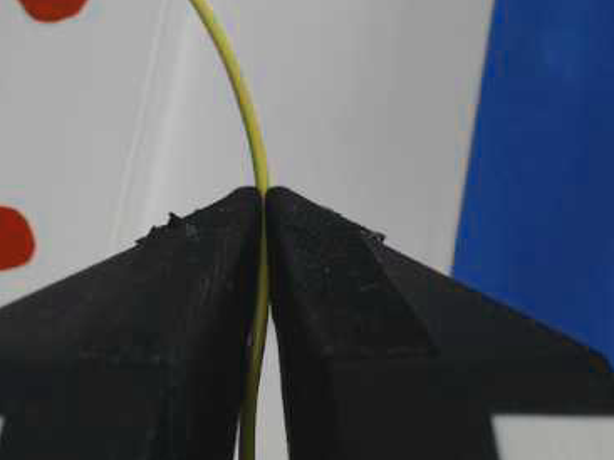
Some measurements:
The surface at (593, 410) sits 7.3 cm from the camera.
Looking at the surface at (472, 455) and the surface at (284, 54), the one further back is the surface at (284, 54).
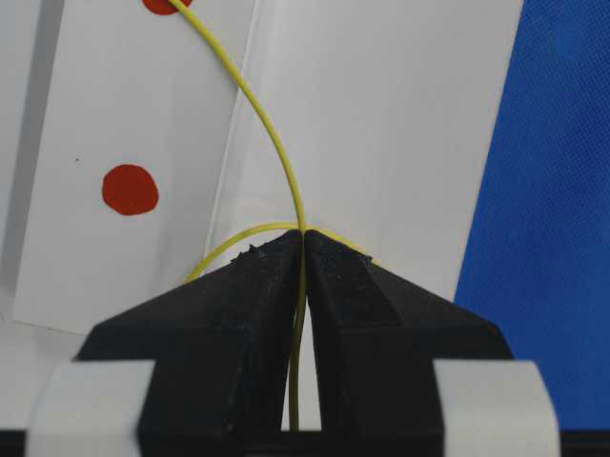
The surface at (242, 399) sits 7.2 cm from the camera.
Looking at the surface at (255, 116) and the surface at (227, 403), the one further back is the surface at (255, 116).
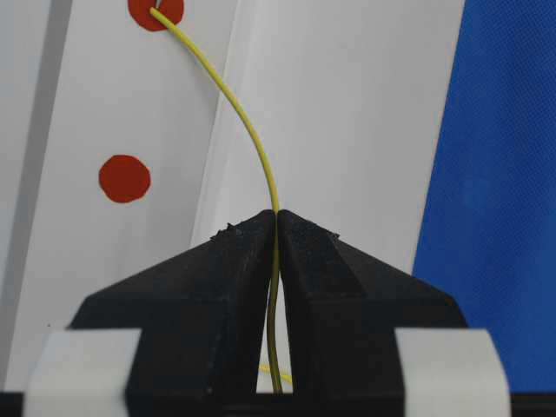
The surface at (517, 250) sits 22.0 cm from the camera.
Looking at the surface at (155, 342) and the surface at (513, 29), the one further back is the surface at (513, 29).
